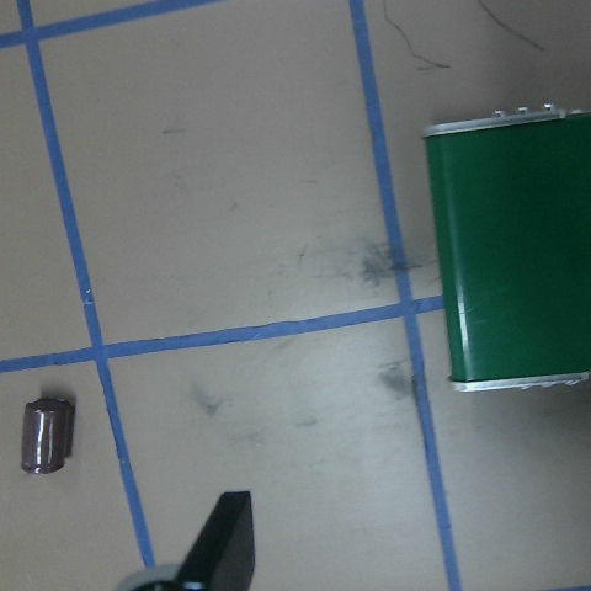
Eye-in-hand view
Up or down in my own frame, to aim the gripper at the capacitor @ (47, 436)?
down

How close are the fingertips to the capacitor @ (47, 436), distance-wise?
0.382m

